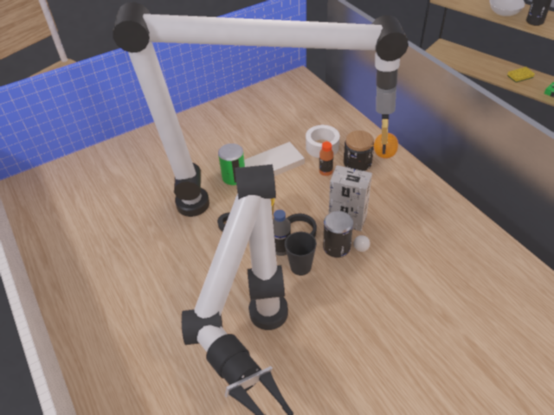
Tell me how far into the scene the jar at (x=358, y=150) sits, measured from the camera. Use feet. Roughly is fine. Maybe 5 ft.
How far does the camera sit from the can at (x=338, y=233), in feet? Roughly is fine. Roughly 4 ft.
Seen from the camera, which is farther off, the box at (x=351, y=194) or the spot at (x=371, y=104)? It's the spot at (x=371, y=104).
Tell me the distance from the viewpoint to the spot at (x=275, y=45). Use feet. Roughly is fine. About 4 ft.
How far is the bottle at (x=280, y=231) to the spot at (x=454, y=75), in feet? Roughly is fine. The distance is about 2 ft.
how far apart the spot at (x=180, y=201) and the spot at (x=275, y=45)
Use feet. Roughly is fine. About 2 ft apart.
If I'm looking through this camera, how far away is the spot at (x=196, y=364), in feet? Roughly is fine. Close to 4 ft.
What is the depth value of the bottle at (x=280, y=231), in feet? Roughly is fine. 4 ft, roughly.
